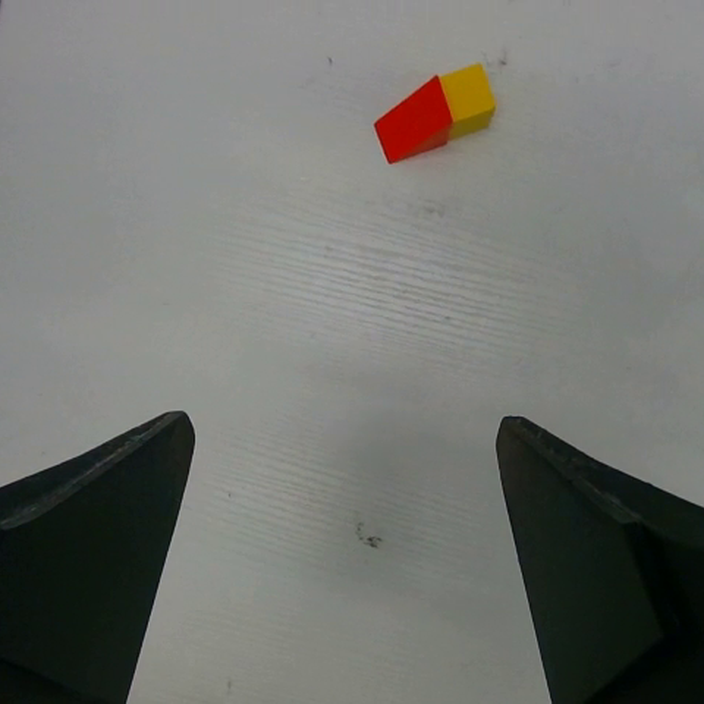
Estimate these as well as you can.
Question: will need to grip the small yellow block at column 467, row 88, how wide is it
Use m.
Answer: Close to 0.02 metres.

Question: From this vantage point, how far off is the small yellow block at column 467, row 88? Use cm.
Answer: It's 29 centimetres away.

